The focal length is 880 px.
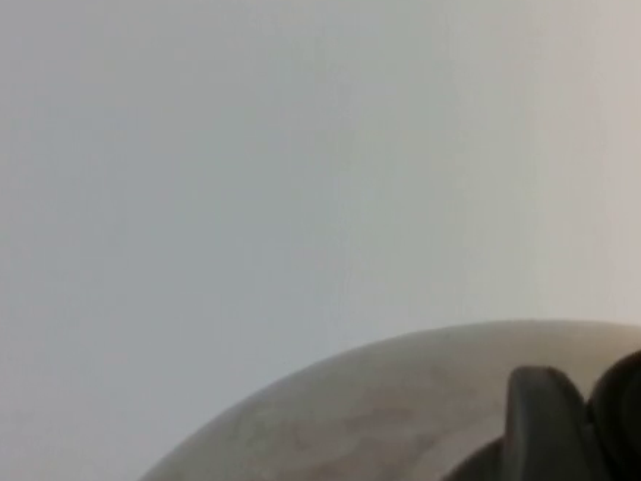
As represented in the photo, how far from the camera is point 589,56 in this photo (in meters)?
0.41

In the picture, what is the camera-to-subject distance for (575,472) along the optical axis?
8.4 centimetres

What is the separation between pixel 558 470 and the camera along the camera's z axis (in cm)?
8.5

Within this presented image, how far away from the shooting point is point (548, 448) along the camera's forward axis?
8.9 centimetres

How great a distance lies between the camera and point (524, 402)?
0.10 m
